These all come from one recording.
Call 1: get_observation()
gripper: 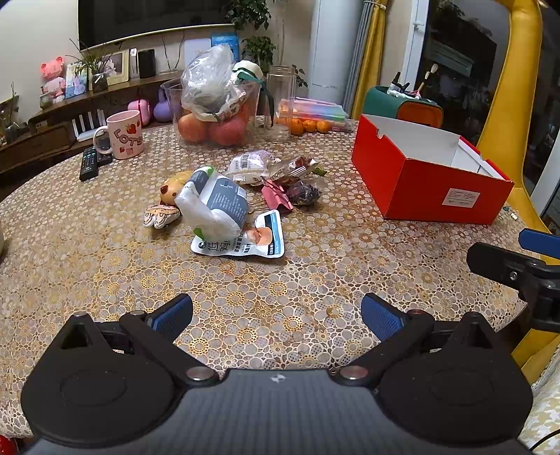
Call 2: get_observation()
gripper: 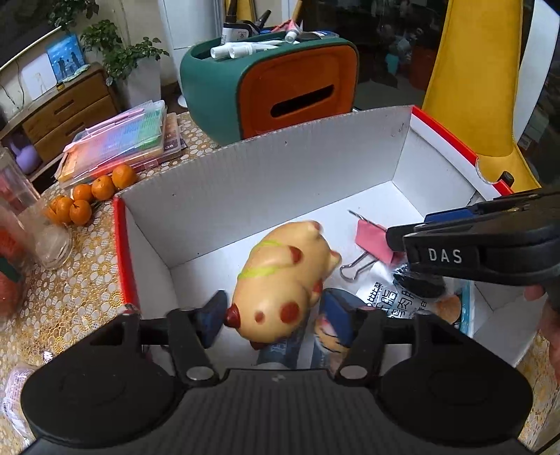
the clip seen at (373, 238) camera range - 0.225 metres
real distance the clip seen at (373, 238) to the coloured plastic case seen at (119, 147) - 0.340 metres
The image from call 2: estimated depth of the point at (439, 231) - 0.122 metres
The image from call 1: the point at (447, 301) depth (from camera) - 0.279 metres
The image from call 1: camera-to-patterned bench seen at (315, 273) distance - 0.309 metres
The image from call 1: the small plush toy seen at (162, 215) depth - 0.327 metres
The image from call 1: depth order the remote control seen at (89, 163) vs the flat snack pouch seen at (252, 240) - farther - The remote control
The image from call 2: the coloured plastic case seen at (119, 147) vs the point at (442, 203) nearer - The point at (442, 203)
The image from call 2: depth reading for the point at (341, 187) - 0.268 metres
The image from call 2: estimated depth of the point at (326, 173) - 0.241 metres
